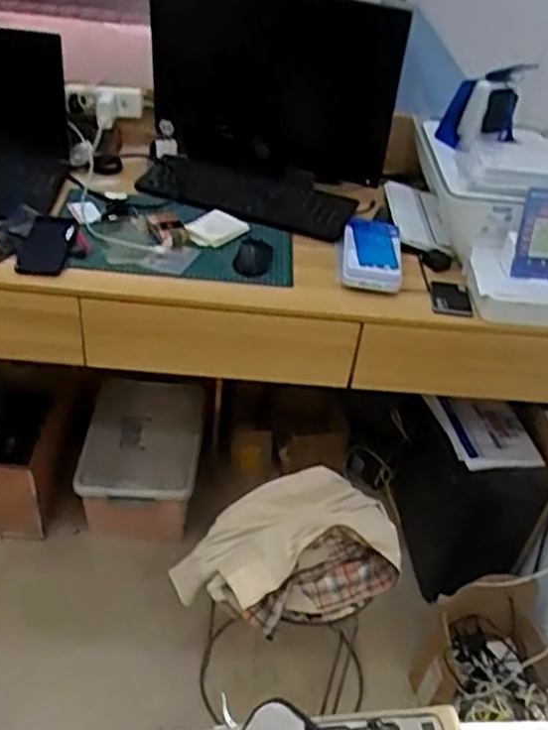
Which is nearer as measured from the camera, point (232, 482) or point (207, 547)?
point (207, 547)

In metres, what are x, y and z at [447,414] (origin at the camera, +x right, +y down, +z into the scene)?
(0.369, 0.107, 1.519)

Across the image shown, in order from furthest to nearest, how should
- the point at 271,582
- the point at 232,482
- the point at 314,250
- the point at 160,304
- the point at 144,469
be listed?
1. the point at 232,482
2. the point at 144,469
3. the point at 314,250
4. the point at 160,304
5. the point at 271,582

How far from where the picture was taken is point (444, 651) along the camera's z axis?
128.7cm

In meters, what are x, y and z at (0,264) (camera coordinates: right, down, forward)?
(-0.458, -0.166, 1.215)

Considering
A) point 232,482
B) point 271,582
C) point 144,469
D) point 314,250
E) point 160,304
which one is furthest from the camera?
point 232,482

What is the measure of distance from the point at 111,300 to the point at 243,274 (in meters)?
0.235

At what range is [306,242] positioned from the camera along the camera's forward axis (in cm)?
137.2

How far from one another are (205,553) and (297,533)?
0.611 feet

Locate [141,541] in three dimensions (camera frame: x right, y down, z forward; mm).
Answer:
(-326, 433, 1711)

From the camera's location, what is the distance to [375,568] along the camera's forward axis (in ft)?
3.886

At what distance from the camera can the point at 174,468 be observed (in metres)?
1.628

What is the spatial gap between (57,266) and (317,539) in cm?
62.8

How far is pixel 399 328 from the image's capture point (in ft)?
4.028

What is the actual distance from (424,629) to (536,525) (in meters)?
0.381

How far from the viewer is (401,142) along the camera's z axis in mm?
1516

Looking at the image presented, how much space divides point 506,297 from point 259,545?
58.5cm

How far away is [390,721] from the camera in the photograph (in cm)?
52.8

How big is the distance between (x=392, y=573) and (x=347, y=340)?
406 mm

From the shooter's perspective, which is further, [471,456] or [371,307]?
[471,456]

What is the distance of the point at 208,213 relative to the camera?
4.507ft

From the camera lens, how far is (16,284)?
120.0 cm

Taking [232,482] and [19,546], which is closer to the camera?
[19,546]
